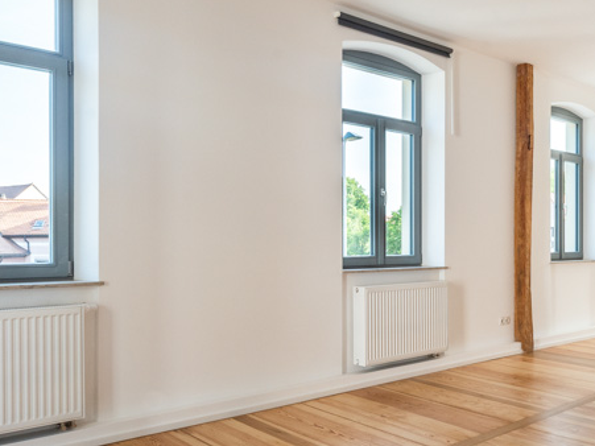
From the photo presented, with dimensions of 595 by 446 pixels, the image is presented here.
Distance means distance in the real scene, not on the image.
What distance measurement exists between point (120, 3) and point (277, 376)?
2.51 m

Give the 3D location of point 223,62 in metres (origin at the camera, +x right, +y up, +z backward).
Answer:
(-0.39, 1.02, -4.32)

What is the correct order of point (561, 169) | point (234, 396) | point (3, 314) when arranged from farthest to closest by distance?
point (561, 169) > point (234, 396) > point (3, 314)

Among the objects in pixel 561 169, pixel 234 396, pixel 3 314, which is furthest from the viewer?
pixel 561 169

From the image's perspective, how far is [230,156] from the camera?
14.2ft

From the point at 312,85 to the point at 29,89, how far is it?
169 cm

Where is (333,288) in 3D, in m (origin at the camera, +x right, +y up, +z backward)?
(0.33, -0.50, -4.76)

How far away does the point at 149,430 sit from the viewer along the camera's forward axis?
13.0 feet

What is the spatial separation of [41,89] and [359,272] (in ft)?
7.74

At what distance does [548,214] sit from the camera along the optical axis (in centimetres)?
611

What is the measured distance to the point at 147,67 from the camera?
408cm

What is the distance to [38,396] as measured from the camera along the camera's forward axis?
3659 mm

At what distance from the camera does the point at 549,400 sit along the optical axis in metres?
4.05

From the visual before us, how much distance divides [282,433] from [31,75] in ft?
8.08

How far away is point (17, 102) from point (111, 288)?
3.70 feet

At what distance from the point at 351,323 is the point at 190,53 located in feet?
7.22

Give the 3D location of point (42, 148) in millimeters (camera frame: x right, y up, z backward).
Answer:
(-1323, 405, -4055)

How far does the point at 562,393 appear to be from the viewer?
4.20 m

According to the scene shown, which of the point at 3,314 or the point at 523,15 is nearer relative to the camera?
the point at 3,314

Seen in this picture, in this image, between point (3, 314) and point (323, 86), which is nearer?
point (3, 314)

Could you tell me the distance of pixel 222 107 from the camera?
4.30 metres

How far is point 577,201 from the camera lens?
6.91 m
